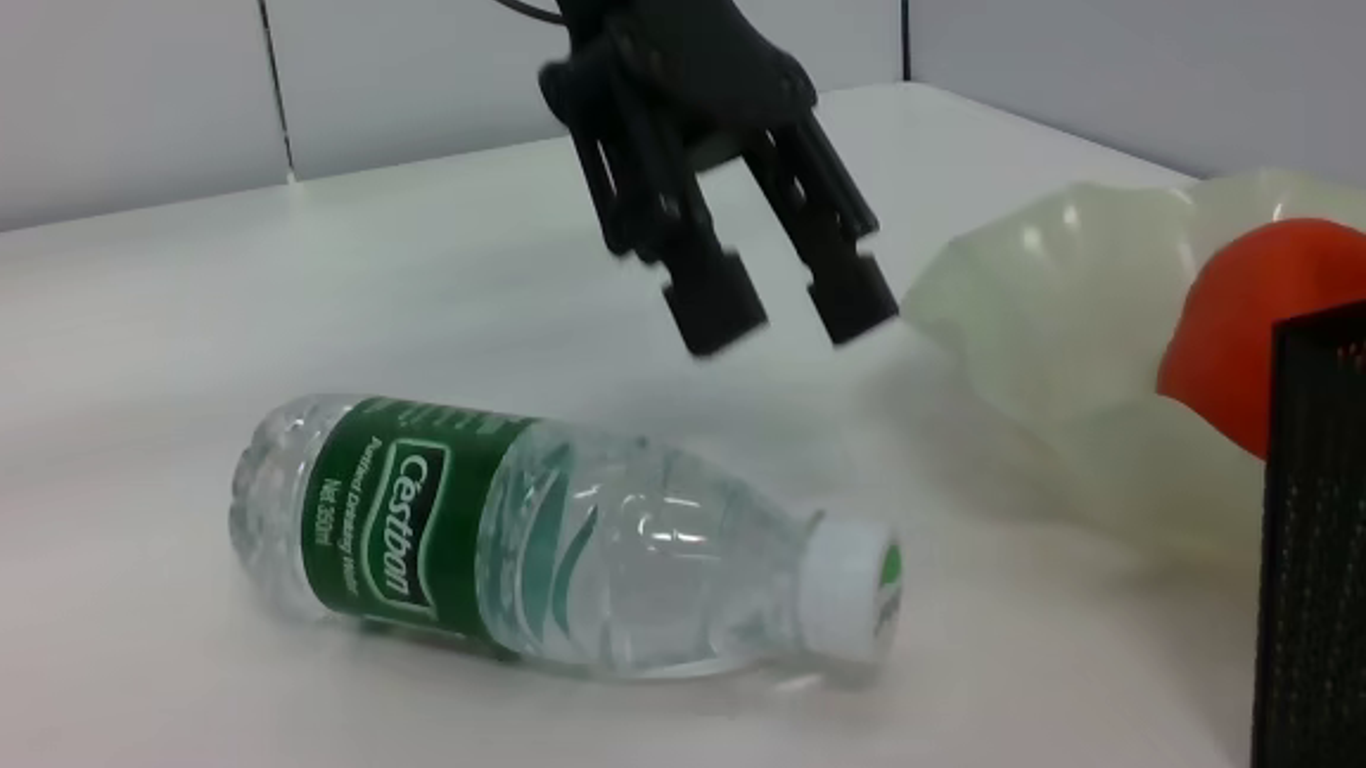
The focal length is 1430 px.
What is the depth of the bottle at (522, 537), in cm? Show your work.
True size ≈ 18.1 cm
Edge pixels: (233, 482), (896, 610)
Size in the image = √((896 − 233)² + (610 − 482)²) = 675 px
Depth = focal length × true size / size in the image = 1430 × 18.1 / 675 = 38.3 cm
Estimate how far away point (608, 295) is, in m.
0.627
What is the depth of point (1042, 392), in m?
0.474
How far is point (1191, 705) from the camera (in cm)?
34.2
